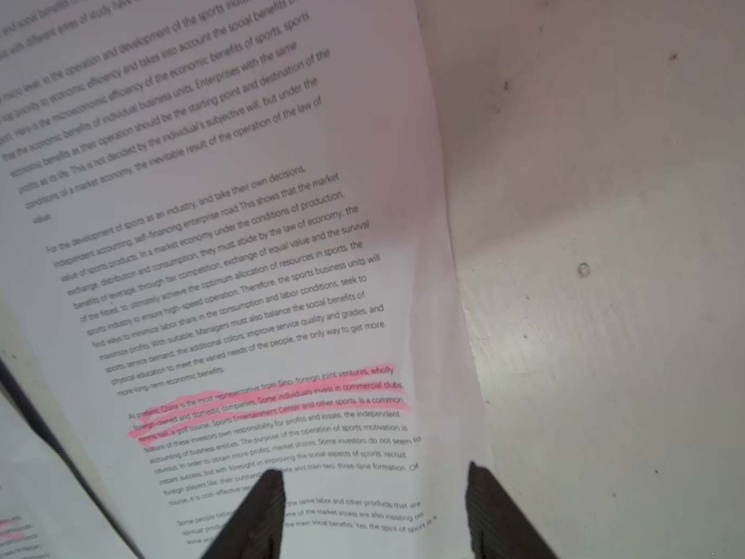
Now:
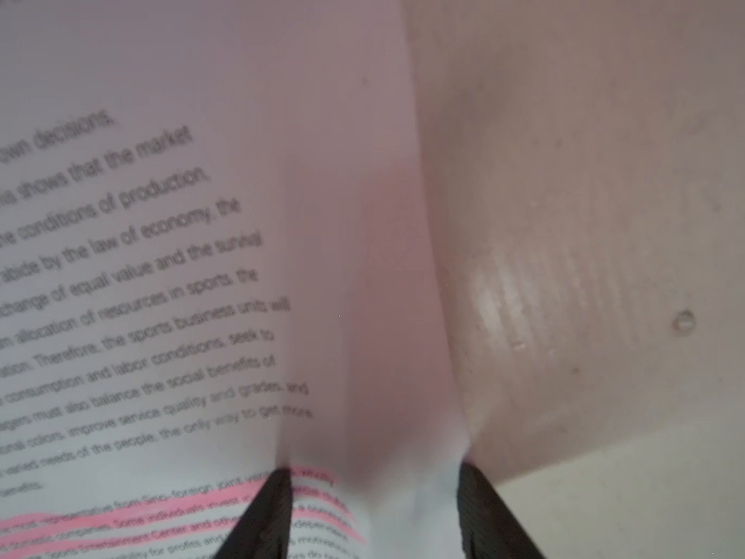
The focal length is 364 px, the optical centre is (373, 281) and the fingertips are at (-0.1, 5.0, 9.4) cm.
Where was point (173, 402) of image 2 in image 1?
[307, 317]
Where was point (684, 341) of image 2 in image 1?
[586, 281]
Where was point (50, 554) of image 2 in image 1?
[215, 422]
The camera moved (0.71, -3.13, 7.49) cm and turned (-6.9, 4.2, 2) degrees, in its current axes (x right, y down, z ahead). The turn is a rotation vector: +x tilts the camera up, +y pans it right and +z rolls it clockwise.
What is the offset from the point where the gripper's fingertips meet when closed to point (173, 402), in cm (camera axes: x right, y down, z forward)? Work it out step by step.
In image 1: (307, 317)
Lens distortion: small
Without the rotation = (307, 317) rotated by (6.9, -4.2, -2) degrees = (280, 276)
Parallax in y = 276 - 402 = -126 px
Pixels from centre = 276 - 281 = -5 px
Depth = (focal length · move down - pixels from centre · move ahead) / parallax = (364 · (-3.13) - (-5) · 7.49) / (-126) = (-1139.32 - (-37.45)) / (-126) = -1101.87 / (-126) = 8.7 cm
Right of the camera ≈ -4.8 cm
Down from the camera ≈ 2.7 cm
Offset = (right, down, depth) - fingertips = (-4.8, 2.7, 8.7) - (-0.1, 5.0, 9.4) = (-4.7, -2.3, -0.7) cm
Between the fingers? no
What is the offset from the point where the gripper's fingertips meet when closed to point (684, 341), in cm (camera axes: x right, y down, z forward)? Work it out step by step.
In image 1: (586, 281)
Lens distortion: small
Without the rotation = (586, 281) rotated by (6.9, -4.2, -2) degrees = (552, 231)
Parallax in x = 552 - 684 = -132 px
Pixels from centre = 552 - 373 = 179 px
Depth = (focal length · move right - pixels from centre · move ahead) / parallax = (364 · 0.71 - 179 · 7.49) / (-132) = (258.44 - 1340.71) / (-132) = -1082.27 / (-132) = 8.2 cm
Right of the camera = (x - centre x) · depth / focal length = (684 - 373) · 8.2 / 364 = 7.0 cm
Down from the camera = (y - centre y) · depth / focal length = (341 - 281) · 8.2 / 364 = 1.4 cm
Offset = (right, down, depth) - fingertips = (7.0, 1.4, 8.2) - (-0.1, 5.0, 9.4) = (7.1, -3.6, -1.2) cm
Between the fingers? no
